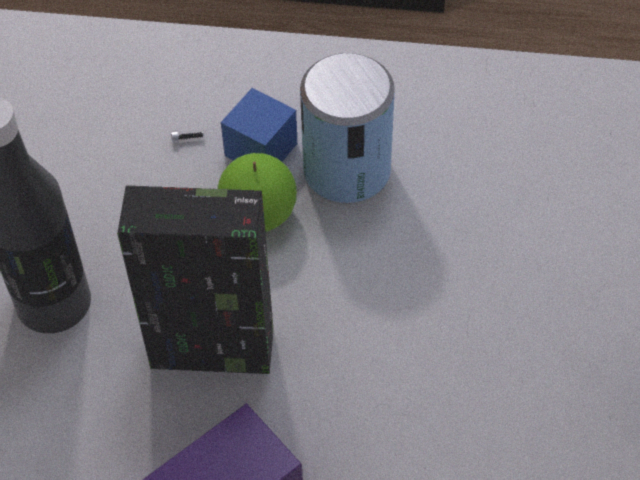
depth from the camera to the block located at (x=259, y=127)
109.9 cm

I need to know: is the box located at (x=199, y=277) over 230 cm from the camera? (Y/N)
N

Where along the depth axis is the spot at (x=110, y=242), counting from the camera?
109.1 cm

